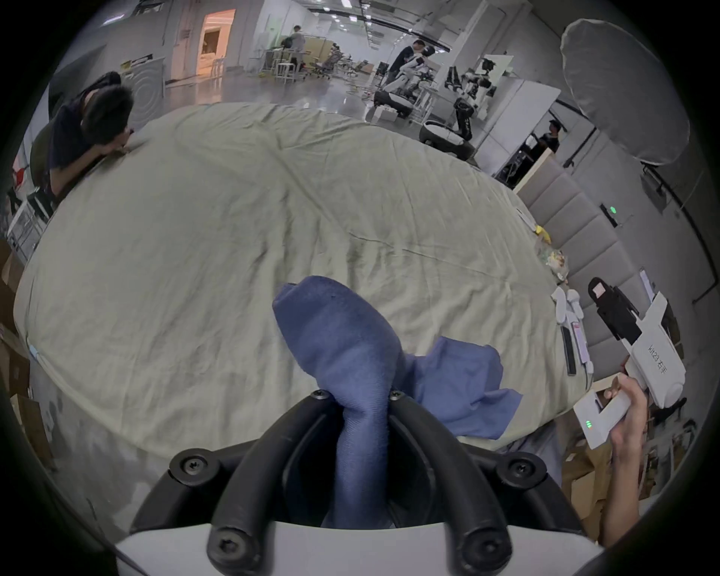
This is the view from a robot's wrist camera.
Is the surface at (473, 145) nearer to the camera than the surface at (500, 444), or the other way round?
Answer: Going with the surface at (500, 444).
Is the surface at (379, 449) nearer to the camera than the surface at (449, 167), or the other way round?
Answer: Going with the surface at (379, 449).
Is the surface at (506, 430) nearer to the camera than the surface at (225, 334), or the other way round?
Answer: Going with the surface at (225, 334).
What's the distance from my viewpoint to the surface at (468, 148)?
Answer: About 2098 mm from the camera.
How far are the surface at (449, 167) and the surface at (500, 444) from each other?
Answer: Close to 952 mm.
